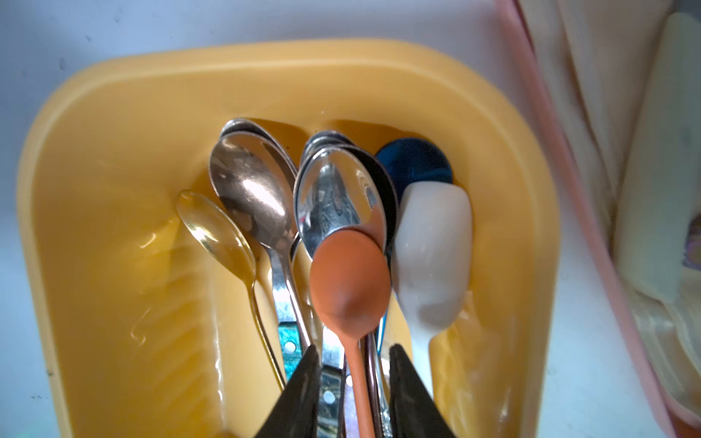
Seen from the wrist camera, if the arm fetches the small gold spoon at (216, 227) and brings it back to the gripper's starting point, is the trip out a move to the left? yes
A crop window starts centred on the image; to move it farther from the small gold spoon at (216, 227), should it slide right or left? right
